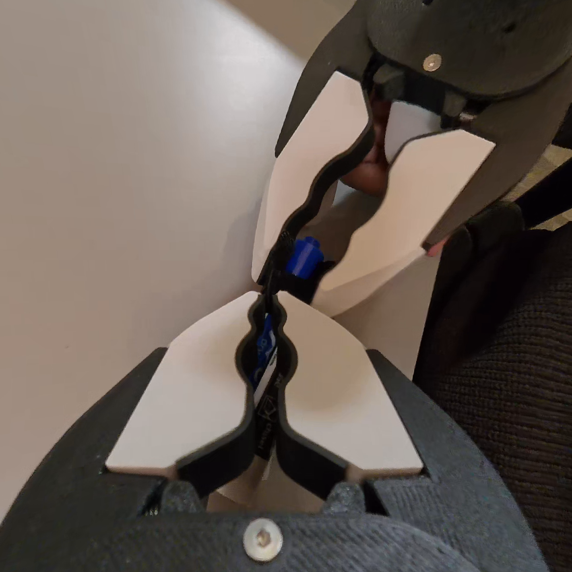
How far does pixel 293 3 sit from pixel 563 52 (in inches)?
8.50

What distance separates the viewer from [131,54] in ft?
0.658

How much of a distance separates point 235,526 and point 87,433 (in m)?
0.040

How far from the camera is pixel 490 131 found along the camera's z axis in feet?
0.405

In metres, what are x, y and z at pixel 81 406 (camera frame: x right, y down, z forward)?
(-0.094, 0.056, 0.138)

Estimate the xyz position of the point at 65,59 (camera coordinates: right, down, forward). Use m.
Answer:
(-0.121, -0.121, 0.184)

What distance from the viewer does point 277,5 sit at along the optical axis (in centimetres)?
25.7

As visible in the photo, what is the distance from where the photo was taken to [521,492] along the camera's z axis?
7.07 inches

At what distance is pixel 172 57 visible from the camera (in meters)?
0.211

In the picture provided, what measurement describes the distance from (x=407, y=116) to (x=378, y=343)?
0.124 metres

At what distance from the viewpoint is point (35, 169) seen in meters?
0.162

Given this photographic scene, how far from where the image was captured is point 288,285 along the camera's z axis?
0.504ft

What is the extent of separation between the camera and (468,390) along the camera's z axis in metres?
0.213

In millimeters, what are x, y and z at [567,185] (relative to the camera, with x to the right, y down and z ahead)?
(289, -99, 367)

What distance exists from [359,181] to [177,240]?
10.6 centimetres

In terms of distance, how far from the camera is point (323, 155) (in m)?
0.143

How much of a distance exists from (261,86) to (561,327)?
0.813 feet
